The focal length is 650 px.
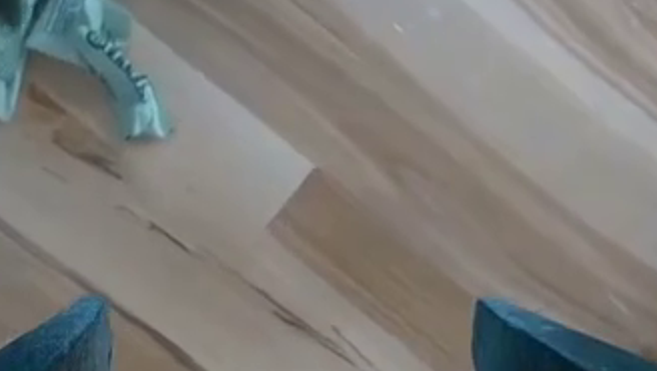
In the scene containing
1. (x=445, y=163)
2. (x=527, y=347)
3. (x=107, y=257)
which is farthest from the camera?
(x=445, y=163)

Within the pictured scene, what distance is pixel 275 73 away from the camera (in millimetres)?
255

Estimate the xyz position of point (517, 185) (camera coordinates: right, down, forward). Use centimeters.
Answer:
(7.3, 0.0, 26.9)

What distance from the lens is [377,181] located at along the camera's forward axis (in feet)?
0.852

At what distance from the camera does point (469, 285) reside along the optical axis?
0.264 meters

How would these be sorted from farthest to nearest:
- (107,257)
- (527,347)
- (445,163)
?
(445,163)
(107,257)
(527,347)

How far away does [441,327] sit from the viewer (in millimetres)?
261

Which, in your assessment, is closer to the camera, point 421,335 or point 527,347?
point 527,347

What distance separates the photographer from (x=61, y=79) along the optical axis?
0.241 m

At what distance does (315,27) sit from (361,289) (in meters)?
0.104

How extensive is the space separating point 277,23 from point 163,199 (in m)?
0.082

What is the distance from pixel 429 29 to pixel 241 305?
5.18 inches

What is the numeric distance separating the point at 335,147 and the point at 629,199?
0.120 m

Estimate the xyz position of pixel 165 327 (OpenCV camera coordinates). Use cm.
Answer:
(-6.3, 5.5, 24.2)

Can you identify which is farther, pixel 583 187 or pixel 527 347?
pixel 583 187

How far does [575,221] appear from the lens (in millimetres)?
272

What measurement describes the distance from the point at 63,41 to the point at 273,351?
142 millimetres

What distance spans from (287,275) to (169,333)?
0.051m

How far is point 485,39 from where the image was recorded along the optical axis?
0.270 meters

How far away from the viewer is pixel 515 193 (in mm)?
269

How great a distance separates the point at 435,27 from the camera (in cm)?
26.7

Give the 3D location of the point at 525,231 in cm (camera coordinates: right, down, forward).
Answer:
(7.6, 1.9, 26.9)
